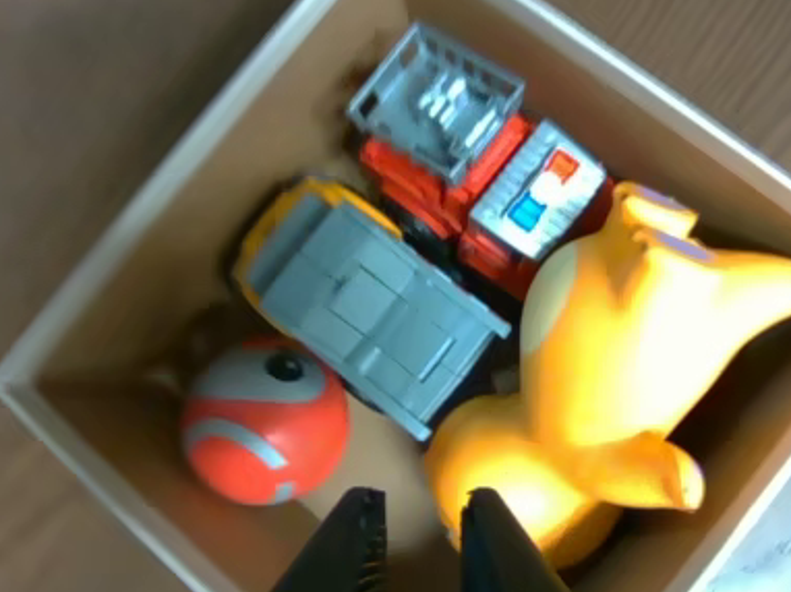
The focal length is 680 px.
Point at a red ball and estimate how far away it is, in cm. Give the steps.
Pixel: (268, 400)
Opposite edges: (212, 485), (320, 362)
Size in pixels = sqrt((320 - 212)^2 + (485 - 362)^2) = 164 px
Actual size ≈ 5.3 cm
Depth = focal length * actual size / size in pixels = 680 * 5.3 / 164 = 22.0 cm
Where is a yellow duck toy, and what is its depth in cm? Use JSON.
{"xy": [645, 307], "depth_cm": 19.1}
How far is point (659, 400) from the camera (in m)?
0.197
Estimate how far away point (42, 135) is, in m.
0.310
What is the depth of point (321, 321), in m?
0.218
